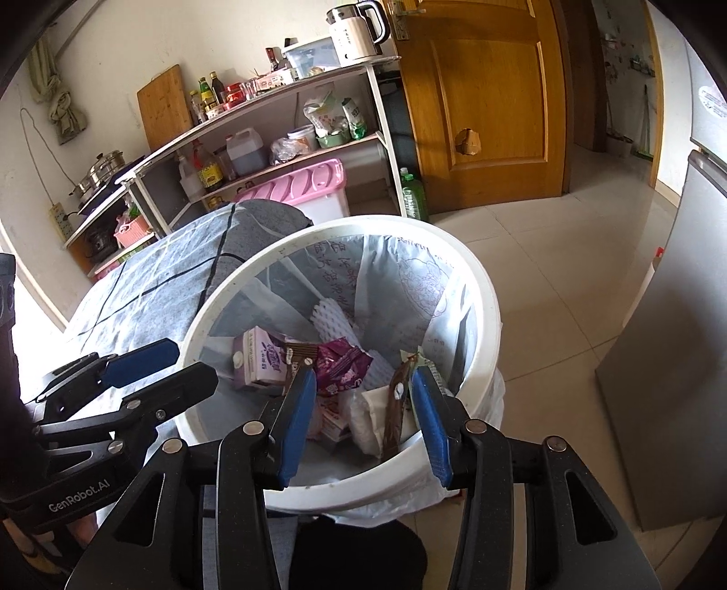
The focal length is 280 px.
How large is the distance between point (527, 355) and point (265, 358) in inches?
27.88

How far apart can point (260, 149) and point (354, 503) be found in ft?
4.44

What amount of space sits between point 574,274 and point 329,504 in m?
1.08

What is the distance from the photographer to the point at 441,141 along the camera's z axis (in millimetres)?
977

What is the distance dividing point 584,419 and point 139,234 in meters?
1.73

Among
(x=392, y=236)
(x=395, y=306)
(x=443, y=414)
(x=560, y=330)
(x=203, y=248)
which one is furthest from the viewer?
(x=560, y=330)

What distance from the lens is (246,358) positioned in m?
0.22

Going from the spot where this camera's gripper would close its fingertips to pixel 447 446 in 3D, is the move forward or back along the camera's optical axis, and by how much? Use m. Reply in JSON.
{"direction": "back", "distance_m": 0.058}

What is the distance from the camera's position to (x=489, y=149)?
986mm

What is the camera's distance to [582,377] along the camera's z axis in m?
0.57

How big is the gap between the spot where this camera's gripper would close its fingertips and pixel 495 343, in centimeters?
6.9

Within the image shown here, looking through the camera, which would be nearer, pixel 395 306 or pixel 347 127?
pixel 395 306

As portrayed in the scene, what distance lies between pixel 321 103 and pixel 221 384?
1.08 m

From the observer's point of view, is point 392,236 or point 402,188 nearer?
point 392,236

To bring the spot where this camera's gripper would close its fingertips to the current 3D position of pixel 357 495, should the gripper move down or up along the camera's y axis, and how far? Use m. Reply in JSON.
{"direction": "down", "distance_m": 0.045}

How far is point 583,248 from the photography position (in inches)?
34.29

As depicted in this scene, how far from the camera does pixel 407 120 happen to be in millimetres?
985

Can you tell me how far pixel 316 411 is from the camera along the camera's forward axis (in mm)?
227

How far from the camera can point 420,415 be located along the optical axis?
4.00 inches

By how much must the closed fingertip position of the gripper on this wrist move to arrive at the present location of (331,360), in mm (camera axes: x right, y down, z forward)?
(-24, 6, 87)

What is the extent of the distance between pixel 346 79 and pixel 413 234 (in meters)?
1.23

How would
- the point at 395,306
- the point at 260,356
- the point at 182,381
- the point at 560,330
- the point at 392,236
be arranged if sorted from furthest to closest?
the point at 560,330
the point at 395,306
the point at 392,236
the point at 260,356
the point at 182,381

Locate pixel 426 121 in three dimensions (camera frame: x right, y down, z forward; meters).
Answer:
(0.260, -0.734, 0.918)

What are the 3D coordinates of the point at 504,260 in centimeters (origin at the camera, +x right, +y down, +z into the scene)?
(53.1, -16.8, 93.8)

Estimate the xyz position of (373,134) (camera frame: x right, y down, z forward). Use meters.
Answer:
(0.053, -0.758, 1.075)

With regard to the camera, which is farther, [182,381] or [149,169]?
[149,169]

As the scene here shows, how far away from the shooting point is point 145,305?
31.3 centimetres
